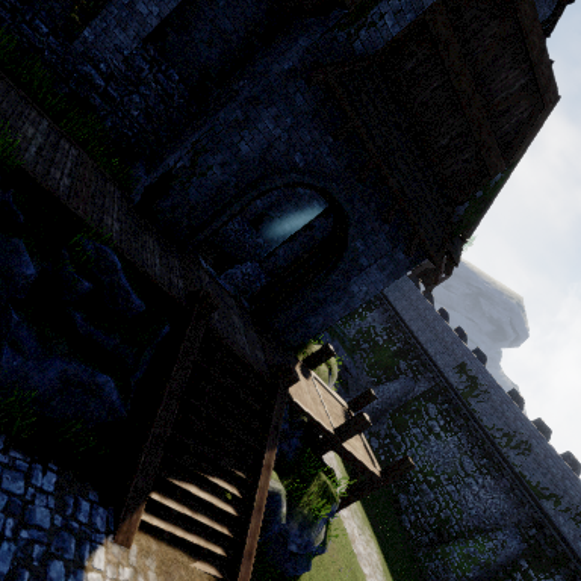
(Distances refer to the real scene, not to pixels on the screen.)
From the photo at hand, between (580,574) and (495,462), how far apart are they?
7251mm

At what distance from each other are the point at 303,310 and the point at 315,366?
2672 mm

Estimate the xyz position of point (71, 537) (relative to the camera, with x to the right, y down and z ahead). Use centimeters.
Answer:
(-303, 344, 617)

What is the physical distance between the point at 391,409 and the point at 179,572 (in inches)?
1277

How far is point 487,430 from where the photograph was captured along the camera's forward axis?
3258 centimetres

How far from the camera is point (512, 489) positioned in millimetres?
29785

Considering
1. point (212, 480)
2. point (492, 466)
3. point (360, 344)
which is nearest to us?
point (212, 480)

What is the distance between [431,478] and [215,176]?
95.4 ft

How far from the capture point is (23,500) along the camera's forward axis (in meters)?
5.89

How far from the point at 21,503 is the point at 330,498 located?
27.0 feet

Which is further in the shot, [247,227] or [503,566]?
[503,566]

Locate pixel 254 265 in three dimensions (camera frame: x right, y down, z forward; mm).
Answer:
(-1266, -795, 16751)

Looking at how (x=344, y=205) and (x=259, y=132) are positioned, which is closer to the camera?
(x=259, y=132)

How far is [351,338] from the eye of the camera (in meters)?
45.4

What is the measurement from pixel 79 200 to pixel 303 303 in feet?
22.0

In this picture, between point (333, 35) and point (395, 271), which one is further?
point (395, 271)

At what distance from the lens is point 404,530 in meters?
31.6

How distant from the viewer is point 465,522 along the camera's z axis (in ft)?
98.6

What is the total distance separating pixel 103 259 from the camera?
7763 millimetres

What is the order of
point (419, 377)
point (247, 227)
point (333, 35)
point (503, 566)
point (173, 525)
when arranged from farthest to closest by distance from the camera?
point (419, 377) → point (503, 566) → point (247, 227) → point (333, 35) → point (173, 525)

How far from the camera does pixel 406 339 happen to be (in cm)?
4182

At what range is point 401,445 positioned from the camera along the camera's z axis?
35.7 meters

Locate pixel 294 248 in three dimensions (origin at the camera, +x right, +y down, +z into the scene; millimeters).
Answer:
(73, -1301, 16234)
